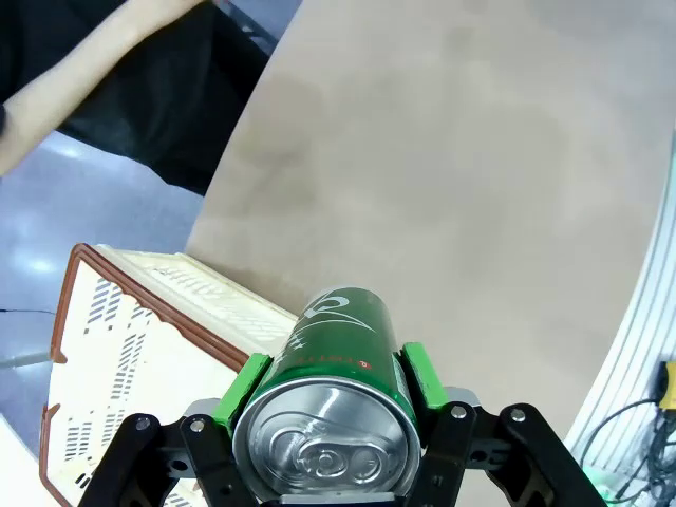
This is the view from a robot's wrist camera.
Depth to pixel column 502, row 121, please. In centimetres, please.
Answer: It's roughly 43.8 cm from the lens.
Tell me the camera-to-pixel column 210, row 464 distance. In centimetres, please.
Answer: Approximately 8.3 cm.
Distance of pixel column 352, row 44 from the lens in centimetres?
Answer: Approximately 48.9 cm.
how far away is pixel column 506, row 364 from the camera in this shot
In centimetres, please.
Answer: I'd estimate 42.9 cm.
